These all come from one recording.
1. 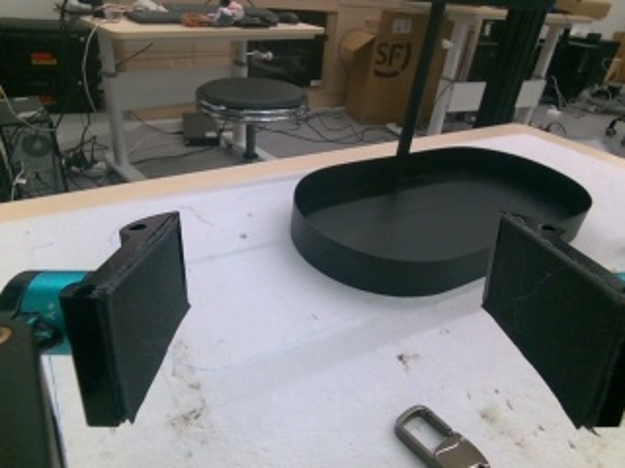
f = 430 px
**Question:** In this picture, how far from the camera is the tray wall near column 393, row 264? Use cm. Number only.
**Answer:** 27.6

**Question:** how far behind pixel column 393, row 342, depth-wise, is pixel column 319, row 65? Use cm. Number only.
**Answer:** 258.3

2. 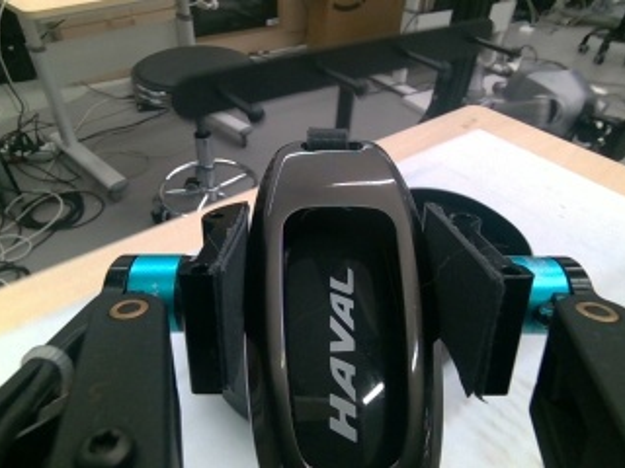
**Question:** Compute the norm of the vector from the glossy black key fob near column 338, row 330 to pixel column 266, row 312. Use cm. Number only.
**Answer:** 1.6

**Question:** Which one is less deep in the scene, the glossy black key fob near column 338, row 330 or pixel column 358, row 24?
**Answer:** glossy black key fob near column 338, row 330

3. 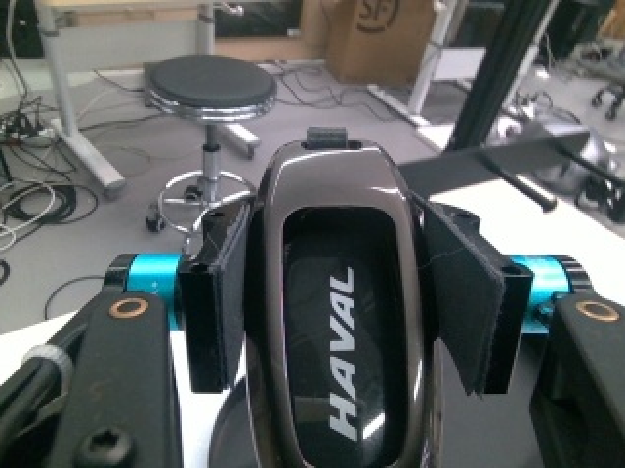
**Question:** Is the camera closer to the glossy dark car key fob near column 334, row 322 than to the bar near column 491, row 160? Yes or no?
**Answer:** Yes

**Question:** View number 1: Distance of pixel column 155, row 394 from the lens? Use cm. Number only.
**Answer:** 20.7

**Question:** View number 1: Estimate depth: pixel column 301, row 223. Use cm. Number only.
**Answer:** 31.0

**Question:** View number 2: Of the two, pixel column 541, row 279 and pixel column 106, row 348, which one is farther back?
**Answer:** pixel column 541, row 279

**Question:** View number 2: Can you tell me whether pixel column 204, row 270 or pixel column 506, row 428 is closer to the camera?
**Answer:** pixel column 204, row 270

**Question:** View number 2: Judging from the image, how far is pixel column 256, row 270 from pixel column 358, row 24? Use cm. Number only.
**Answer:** 273.9

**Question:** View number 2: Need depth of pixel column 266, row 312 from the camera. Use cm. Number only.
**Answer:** 9.1

